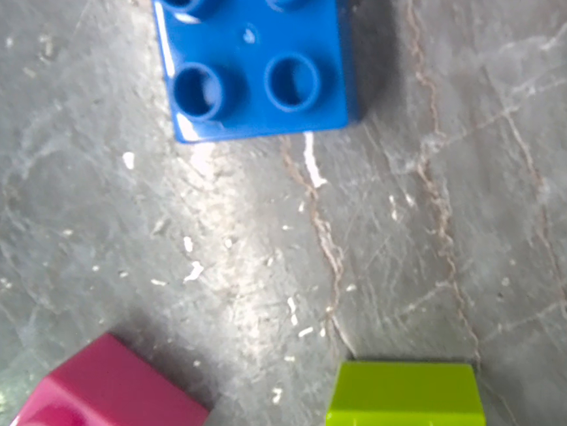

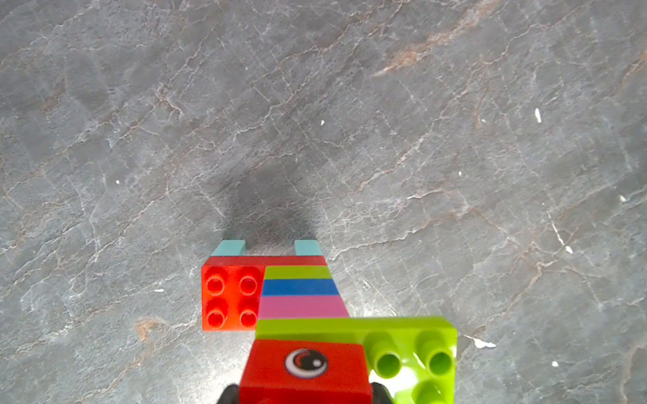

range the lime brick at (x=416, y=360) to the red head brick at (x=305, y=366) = 49 mm
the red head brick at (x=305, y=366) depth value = 86 mm
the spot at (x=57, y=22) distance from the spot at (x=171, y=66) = 72 mm
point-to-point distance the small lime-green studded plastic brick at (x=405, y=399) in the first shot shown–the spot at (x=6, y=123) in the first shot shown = 105 mm
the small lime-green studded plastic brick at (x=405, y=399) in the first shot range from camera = 86 mm
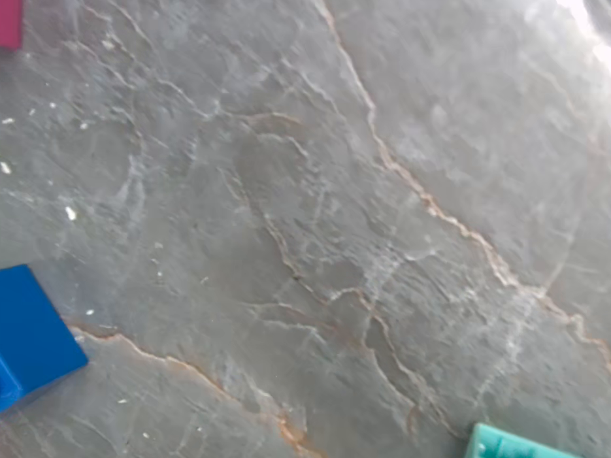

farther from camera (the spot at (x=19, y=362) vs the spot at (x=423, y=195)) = the spot at (x=19, y=362)
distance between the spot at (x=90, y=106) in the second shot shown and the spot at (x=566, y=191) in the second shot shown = 318 mm
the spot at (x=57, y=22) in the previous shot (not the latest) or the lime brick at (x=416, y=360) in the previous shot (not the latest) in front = the lime brick at (x=416, y=360) in the previous shot (not the latest)
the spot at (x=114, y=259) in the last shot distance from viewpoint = 137 mm
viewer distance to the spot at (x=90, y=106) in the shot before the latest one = 205 mm
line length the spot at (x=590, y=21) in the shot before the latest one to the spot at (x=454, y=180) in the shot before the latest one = 130 mm
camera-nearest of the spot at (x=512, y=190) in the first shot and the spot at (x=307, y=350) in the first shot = the spot at (x=512, y=190) in the first shot
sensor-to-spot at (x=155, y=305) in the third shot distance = 134 mm
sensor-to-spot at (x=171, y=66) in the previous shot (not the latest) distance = 208 mm
